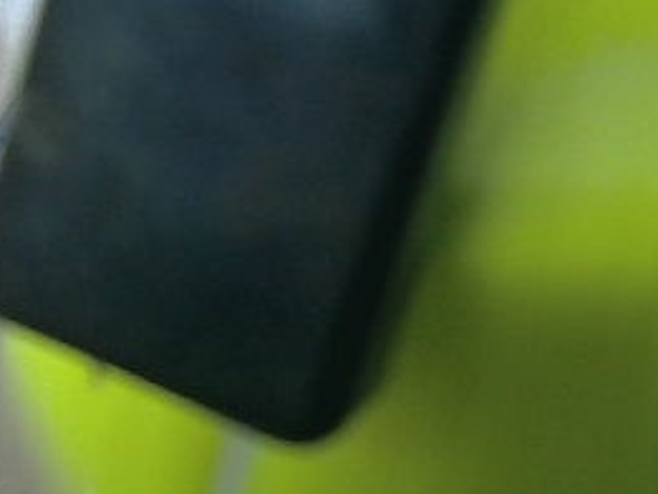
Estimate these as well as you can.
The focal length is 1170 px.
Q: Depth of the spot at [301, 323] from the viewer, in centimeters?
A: ~9.1 cm
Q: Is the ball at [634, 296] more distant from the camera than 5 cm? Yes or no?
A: Yes
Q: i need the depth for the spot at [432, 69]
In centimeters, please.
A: ~8.2 cm
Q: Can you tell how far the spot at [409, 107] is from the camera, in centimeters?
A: ~8.2 cm
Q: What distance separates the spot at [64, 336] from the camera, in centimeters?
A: ~9.8 cm
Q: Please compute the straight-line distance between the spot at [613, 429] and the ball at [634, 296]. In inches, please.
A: ~0.5 in
